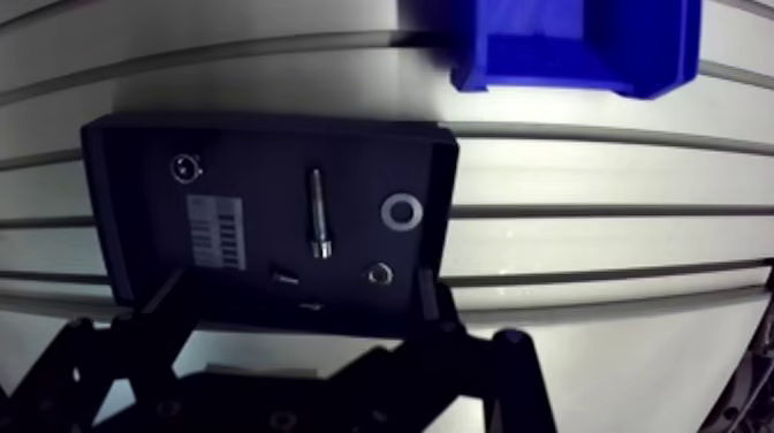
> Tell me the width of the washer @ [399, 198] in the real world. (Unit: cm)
2.3 cm or so.
